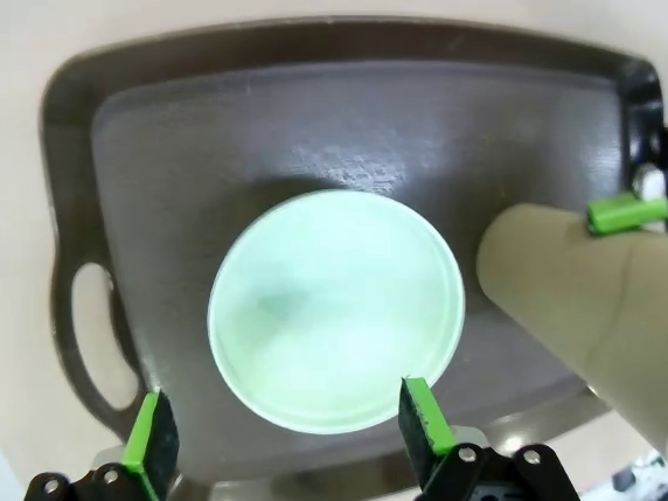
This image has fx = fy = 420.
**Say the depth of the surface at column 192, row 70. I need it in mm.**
188 mm

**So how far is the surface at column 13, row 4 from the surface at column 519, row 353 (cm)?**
39.5 cm

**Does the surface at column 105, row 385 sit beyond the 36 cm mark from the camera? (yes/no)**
No

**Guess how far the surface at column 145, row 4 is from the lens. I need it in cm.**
17.7 cm

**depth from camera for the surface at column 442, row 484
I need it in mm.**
86 mm

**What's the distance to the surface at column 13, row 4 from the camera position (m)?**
0.156 m

